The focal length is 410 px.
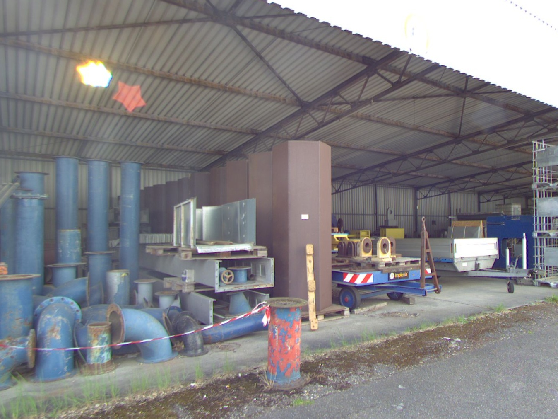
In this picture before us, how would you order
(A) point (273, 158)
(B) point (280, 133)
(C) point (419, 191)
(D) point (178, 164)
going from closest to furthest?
(A) point (273, 158) → (B) point (280, 133) → (D) point (178, 164) → (C) point (419, 191)

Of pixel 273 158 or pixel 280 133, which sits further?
pixel 280 133

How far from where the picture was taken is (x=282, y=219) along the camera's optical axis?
6.37 meters

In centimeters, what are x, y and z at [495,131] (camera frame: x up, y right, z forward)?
(304, 884, 1626)

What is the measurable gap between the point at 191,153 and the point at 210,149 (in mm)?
953

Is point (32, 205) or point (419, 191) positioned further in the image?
point (419, 191)

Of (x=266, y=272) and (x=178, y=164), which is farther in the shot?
(x=178, y=164)

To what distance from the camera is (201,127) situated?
1403 centimetres

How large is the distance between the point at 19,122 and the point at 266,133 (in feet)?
24.1

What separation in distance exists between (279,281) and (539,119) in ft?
45.2

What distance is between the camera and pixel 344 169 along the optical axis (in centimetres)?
2157

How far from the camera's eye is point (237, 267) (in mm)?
5779

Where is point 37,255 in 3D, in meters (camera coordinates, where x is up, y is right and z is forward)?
(-0.68, -3.66, 6.53)

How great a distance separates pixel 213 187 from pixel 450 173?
1937 centimetres

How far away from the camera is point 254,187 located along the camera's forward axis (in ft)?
23.6

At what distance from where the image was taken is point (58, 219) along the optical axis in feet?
22.2

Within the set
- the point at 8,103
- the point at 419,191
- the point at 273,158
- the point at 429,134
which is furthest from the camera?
the point at 419,191

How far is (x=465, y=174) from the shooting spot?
2398 cm

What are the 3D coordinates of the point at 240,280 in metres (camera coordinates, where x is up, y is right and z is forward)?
(-0.96, -0.54, 5.82)

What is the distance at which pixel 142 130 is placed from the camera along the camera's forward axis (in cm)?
1411

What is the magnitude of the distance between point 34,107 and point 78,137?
89.5 inches

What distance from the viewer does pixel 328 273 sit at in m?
6.44

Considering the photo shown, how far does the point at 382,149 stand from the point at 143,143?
965 cm
